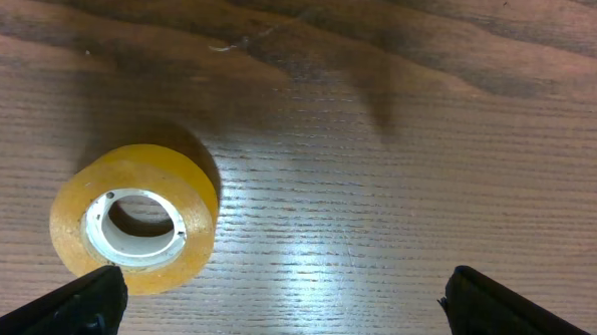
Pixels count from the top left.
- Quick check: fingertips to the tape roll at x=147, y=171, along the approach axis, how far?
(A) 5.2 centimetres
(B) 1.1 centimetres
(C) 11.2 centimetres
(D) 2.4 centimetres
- D
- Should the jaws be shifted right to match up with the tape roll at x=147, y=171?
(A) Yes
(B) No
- B
